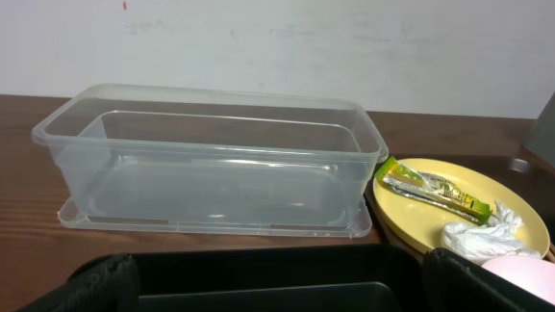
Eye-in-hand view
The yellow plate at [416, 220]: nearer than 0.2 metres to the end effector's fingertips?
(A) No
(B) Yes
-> (A) No
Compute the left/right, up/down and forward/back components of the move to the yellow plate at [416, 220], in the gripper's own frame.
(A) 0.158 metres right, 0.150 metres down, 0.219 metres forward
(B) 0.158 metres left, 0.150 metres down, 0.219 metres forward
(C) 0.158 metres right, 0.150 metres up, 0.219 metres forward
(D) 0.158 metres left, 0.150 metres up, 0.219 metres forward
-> (A) 0.158 metres right, 0.150 metres down, 0.219 metres forward
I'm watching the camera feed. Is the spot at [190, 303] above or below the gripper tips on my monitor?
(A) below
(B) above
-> (A) below
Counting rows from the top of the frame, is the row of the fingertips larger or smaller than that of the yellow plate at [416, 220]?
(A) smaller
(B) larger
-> (B) larger
